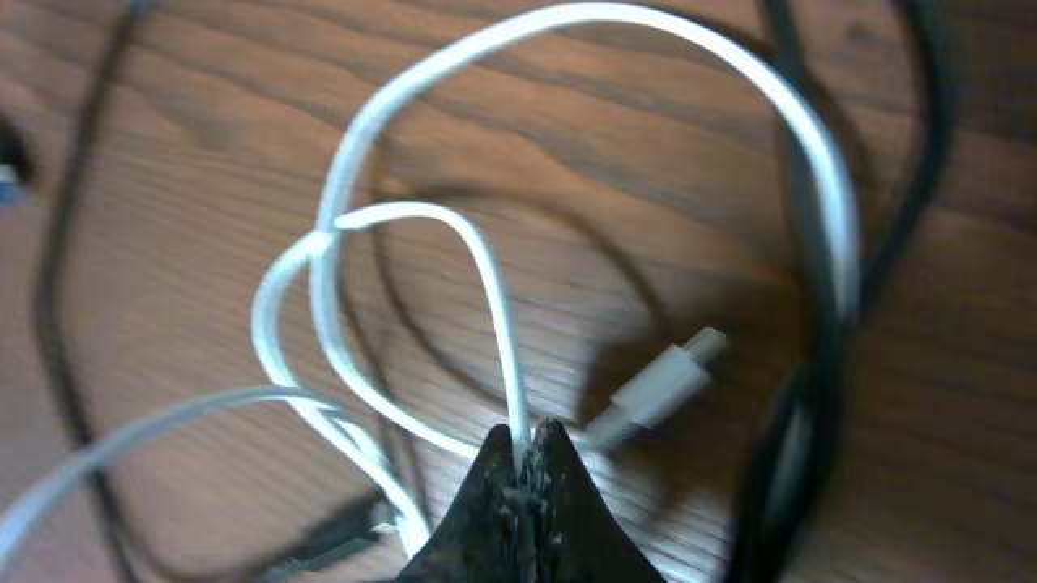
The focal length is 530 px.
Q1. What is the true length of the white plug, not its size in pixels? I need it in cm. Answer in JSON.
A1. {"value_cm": 3.6}

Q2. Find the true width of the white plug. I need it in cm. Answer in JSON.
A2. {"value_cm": 1.0}

